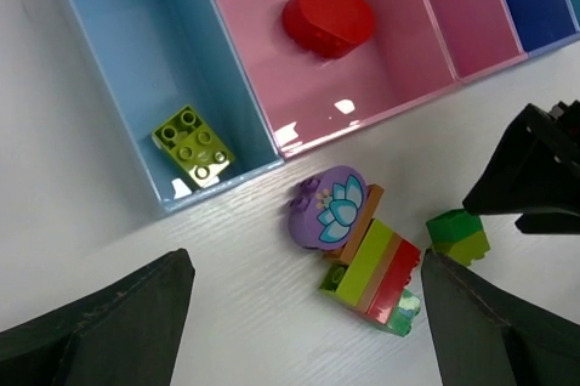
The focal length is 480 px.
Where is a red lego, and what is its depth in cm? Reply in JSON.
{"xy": [328, 20], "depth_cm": 34.1}
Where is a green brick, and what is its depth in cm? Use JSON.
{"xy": [455, 226], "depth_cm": 38.1}
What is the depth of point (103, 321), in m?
0.09
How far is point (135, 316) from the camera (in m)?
0.11
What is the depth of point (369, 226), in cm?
34.8
